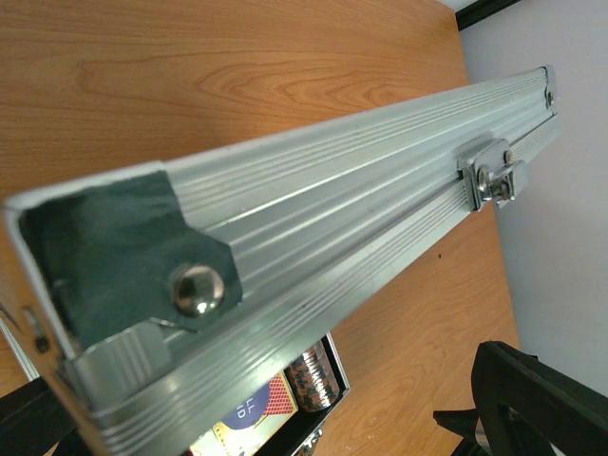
Compare the depth of the point at (x=360, y=143) and the point at (x=588, y=376); which is closer to the camera? Format: JSON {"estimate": "point at (x=360, y=143)"}
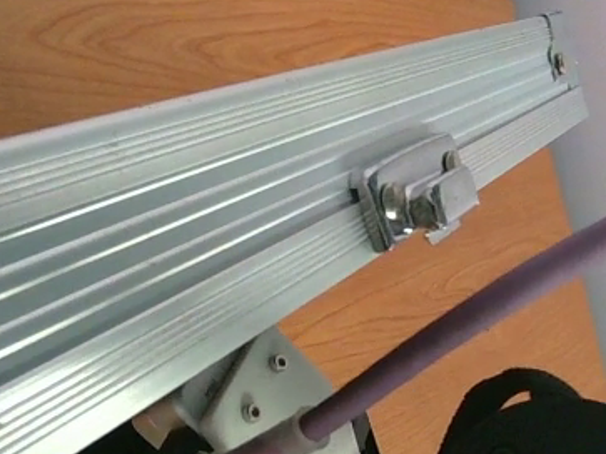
Compare the depth of the point at (x=99, y=401) and the point at (x=378, y=307); which is closer to the camera? Format: JSON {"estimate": "point at (x=99, y=401)"}
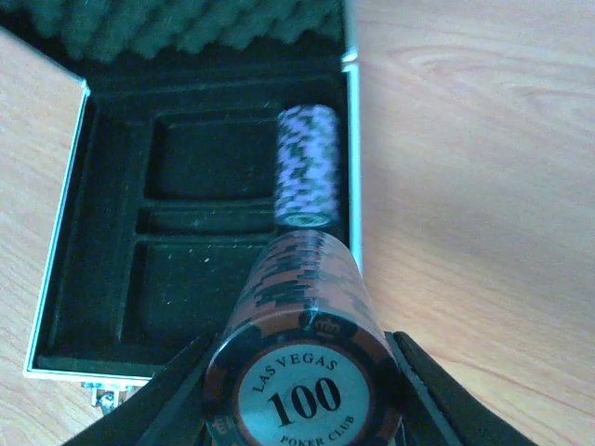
Compare the depth of the point at (x=270, y=107) and the point at (x=301, y=269); which is closer to the camera? Format: JSON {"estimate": "point at (x=301, y=269)"}
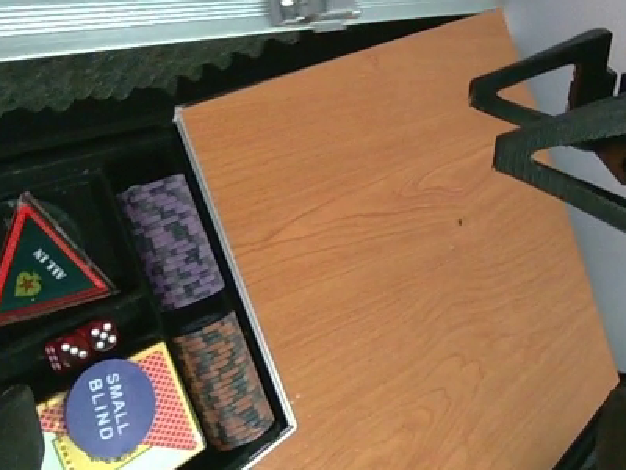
Compare the depth of the point at (x=445, y=262) and the point at (x=141, y=420); which is closer to the camera? Format: JSON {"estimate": "point at (x=141, y=420)"}
